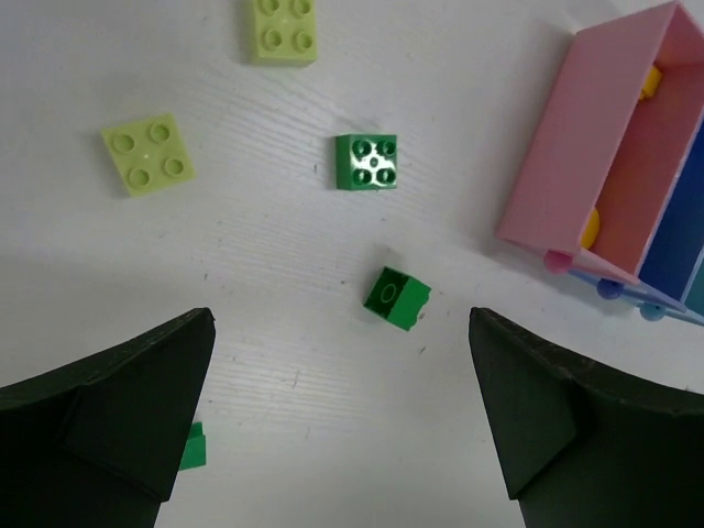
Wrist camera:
Prompt: Would you say pixel 4,374 or pixel 537,281 is farther from the camera?
Response: Pixel 537,281.

Prompt: Is pixel 628,266 in excess of 700 mm from the lens? Return a boolean.
Response: False

Prompt: distance between pixel 267,239 and pixel 628,266 in mm?
Response: Approx. 253 mm.

Prompt: Is pixel 166,378 more in the foreground than pixel 341,355? Return a boolean.
Response: True

Prompt: Is pixel 175,416 less than 80 mm from the camera? Return a boolean.
Response: False

